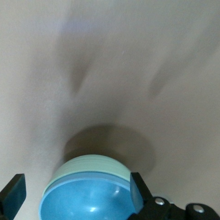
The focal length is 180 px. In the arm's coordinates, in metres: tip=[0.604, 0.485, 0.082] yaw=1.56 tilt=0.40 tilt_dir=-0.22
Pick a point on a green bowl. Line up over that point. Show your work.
Green bowl: at (91, 167)
Going straight down, the gripper lands at: (87, 124)
Gap right in the picture ≈ 0.010 m
Gap up in the picture ≈ -0.022 m
Picture right, in the arm's axes = (cos(yaw), sin(yaw)) = (cos(1.56), sin(1.56)) = (0.011, 1.000)
Picture up, in the arm's axes = (-sin(yaw), cos(yaw)) = (-1.000, 0.011)
Move = gap right * picture right + gap up * picture up = 0.010 * (0.011, 1.000) + (-0.022) * (-1.000, 0.011) = (0.022, 0.010) m
Target = tip + move = (0.604, 0.485) + (0.022, 0.010) = (0.626, 0.495) m
Distance to move = sqrt(0.022^2 + 0.010^2) = 0.024 m
Already lined up (within 0.02 m)? 0.024 >= 0.02, so no
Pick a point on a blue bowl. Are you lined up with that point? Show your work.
Blue bowl: at (89, 201)
Going straight down, the gripper lands at: (87, 124)
Gap right in the picture ≈ 0.005 m
Gap up in the picture ≈ -0.116 m
Picture right, in the arm's axes = (cos(yaw), sin(yaw)) = (cos(1.56), sin(1.56)) = (0.011, 1.000)
Picture up, in the arm's axes = (-sin(yaw), cos(yaw)) = (-1.000, 0.011)
Move = gap right * picture right + gap up * picture up = 0.005 * (0.011, 1.000) + (-0.116) * (-1.000, 0.011) = (0.116, 0.004) m
Target = tip + move = (0.604, 0.485) + (0.116, 0.004) = (0.720, 0.489) m
Distance to move = sqrt(0.116^2 + 0.004^2) = 0.116 m
Lined up (within 0.02 m)? 0.116 >= 0.02, so no
